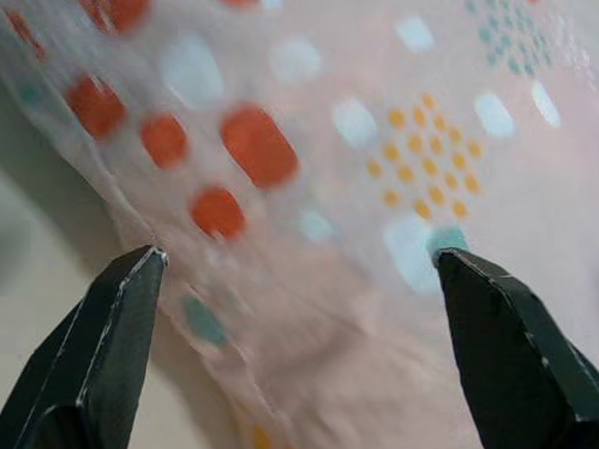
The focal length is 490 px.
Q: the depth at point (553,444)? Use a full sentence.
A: Along the camera's viewing axis, point (553,444) is 7.3 cm out.
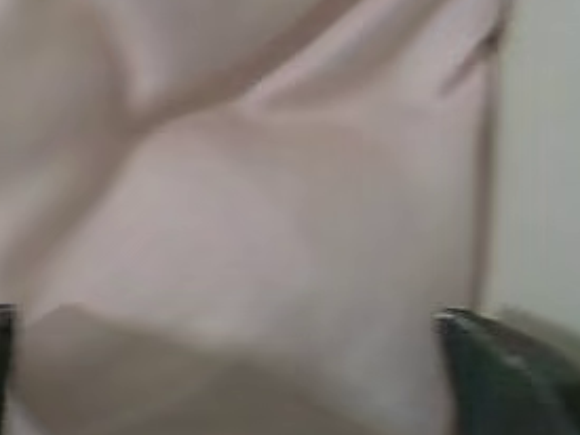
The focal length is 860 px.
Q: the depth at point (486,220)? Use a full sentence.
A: Along the camera's viewing axis, point (486,220) is 13.4 cm out.
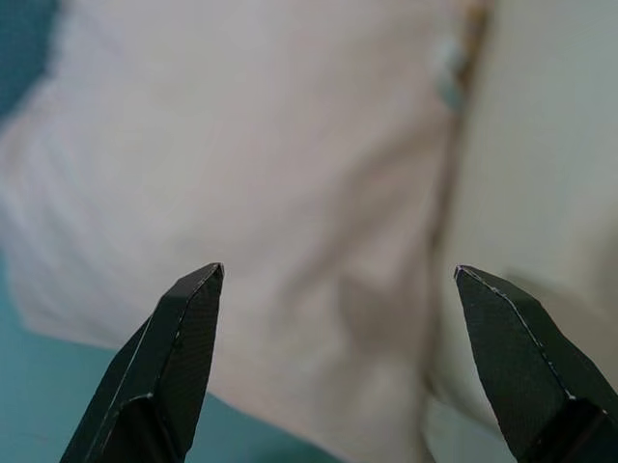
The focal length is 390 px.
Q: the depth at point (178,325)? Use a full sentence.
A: Along the camera's viewing axis, point (178,325) is 7.8 cm out.
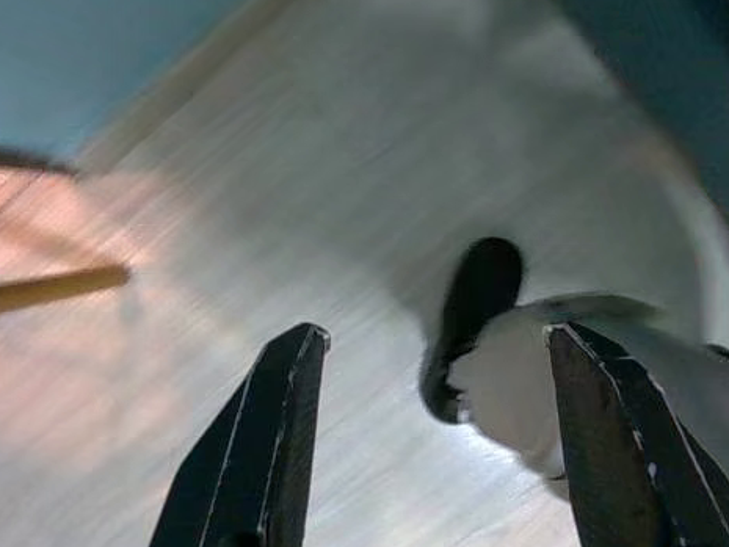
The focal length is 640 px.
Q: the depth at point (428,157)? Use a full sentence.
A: Along the camera's viewing axis, point (428,157) is 61.5 cm out.
